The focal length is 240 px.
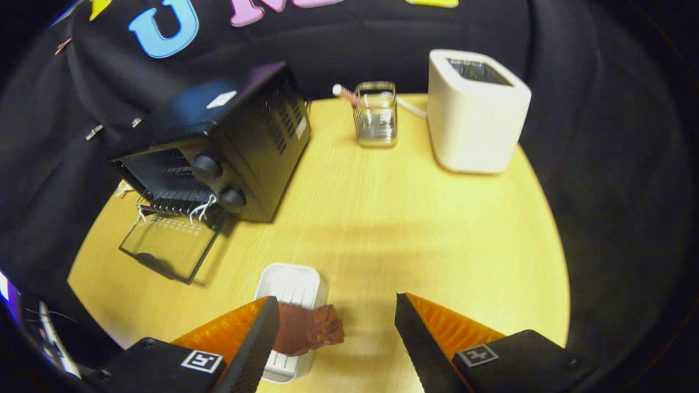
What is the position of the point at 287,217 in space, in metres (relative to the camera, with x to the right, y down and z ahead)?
(-0.092, 0.035, 0.353)

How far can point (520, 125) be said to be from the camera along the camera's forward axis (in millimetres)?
269

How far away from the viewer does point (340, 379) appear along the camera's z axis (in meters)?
0.19

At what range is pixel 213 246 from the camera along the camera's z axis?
0.33 m

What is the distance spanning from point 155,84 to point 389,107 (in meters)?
0.89

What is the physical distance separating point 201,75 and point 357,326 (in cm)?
91.9

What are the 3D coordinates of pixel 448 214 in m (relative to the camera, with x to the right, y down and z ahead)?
(0.135, 0.028, 0.313)

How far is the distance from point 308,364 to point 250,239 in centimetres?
21.7

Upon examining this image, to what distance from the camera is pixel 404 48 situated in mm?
565

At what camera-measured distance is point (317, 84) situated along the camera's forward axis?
2.230 ft

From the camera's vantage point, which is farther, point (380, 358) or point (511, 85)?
point (511, 85)

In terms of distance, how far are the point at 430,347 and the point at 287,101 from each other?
1.334ft

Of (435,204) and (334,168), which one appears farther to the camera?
(334,168)

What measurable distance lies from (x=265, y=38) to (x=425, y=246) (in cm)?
74.2

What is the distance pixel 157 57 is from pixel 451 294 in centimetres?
111.4

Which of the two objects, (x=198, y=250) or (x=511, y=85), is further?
(x=198, y=250)

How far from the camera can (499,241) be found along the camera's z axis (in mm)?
272

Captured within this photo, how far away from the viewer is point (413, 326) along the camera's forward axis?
106mm

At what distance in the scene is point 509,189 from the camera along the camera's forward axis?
0.32 m

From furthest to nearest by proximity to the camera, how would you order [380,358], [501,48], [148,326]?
[501,48] → [148,326] → [380,358]

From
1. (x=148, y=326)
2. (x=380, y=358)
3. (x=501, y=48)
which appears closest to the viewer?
(x=380, y=358)

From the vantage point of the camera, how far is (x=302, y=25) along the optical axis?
0.52m

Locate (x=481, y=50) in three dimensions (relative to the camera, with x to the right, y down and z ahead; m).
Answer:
(0.414, -0.512, 0.533)
